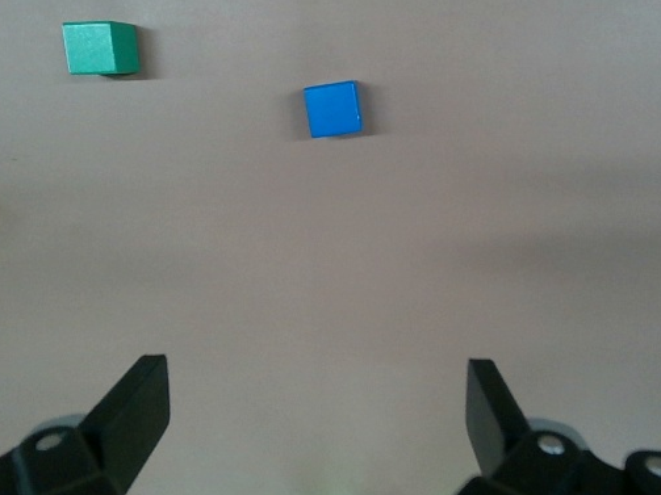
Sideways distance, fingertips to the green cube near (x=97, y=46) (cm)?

24cm left

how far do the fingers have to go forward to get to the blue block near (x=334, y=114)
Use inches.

roughly 14in

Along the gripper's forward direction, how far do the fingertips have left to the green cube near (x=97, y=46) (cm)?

roughly 35cm

